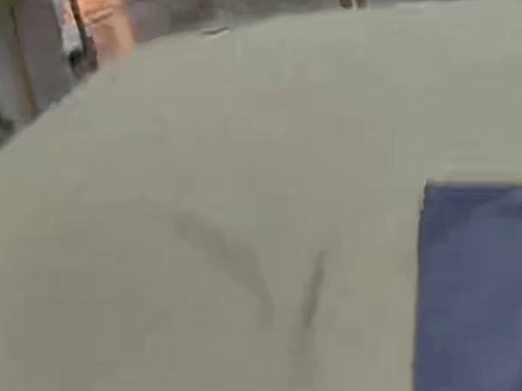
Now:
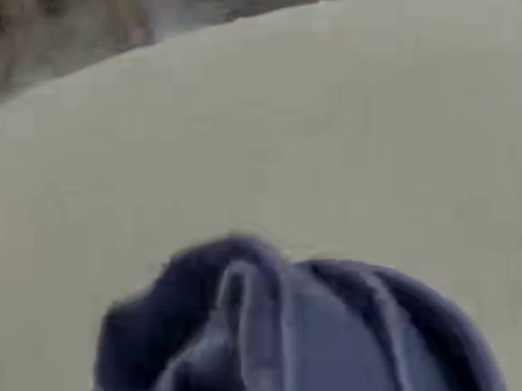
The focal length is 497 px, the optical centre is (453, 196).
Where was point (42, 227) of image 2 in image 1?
[349, 134]
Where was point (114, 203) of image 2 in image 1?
[438, 127]
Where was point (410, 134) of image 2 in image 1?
out of view
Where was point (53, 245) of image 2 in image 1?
[373, 151]
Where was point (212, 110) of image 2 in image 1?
[515, 69]
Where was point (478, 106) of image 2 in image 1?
out of view
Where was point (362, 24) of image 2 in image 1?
out of view
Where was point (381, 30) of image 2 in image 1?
out of view
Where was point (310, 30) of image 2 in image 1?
out of view
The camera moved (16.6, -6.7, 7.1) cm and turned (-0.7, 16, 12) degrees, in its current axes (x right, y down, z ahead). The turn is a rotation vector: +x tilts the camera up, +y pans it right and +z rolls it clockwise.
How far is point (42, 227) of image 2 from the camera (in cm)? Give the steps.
In image 1: (349, 134)
Lens distortion: too large to triangulate
Depth by eye ≈ 40.8 cm
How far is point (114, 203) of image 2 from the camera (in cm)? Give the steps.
In image 1: (438, 127)
Lens distortion: too large to triangulate
Depth by eye ≈ 42.5 cm
